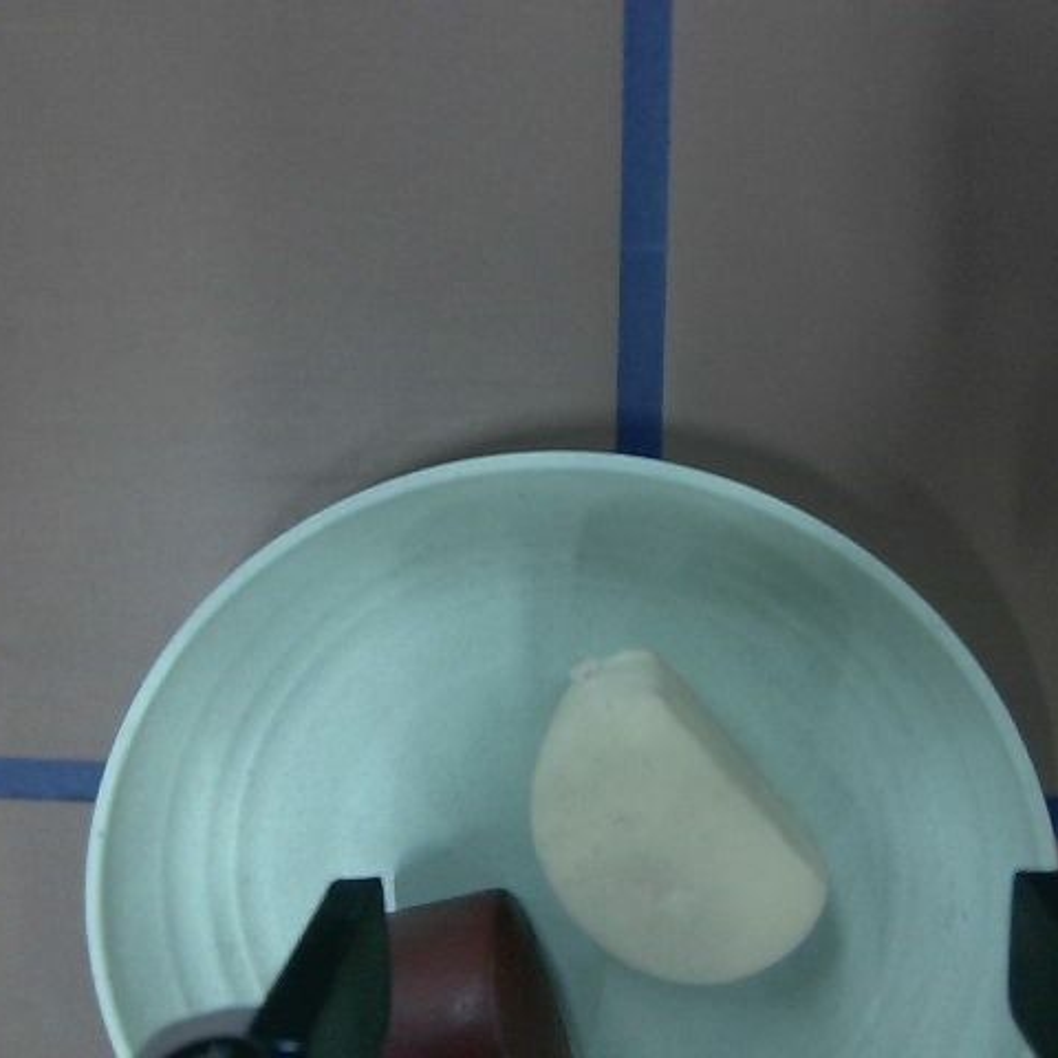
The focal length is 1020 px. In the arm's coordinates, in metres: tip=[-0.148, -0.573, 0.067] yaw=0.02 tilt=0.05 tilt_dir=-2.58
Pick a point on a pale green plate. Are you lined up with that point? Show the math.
Pale green plate: pixel (338, 717)
Where the gripper would land: (683, 775)
Gap right in the picture ≈ -0.077 m
Gap up in the picture ≈ 0.009 m
Picture right, in the arm's axes = (cos(yaw), sin(yaw)) = (cos(0.02), sin(0.02)) = (1.000, 0.020)
Picture up, in the arm's axes = (-sin(yaw), cos(yaw)) = (-0.020, 1.000)
Move = gap right · picture right + gap up · picture up = -0.077 · (1.000, 0.020) + 0.009 · (-0.020, 1.000) = (-0.077, 0.007) m
Target = tip + move = (-0.148, -0.573) + (-0.077, 0.007) = (-0.225, -0.566) m
Length of the move = √((-0.077)² + 0.007²) = 0.077 m
Lined up (within 0.02 m)? 0.077 ≥ 0.02, so no
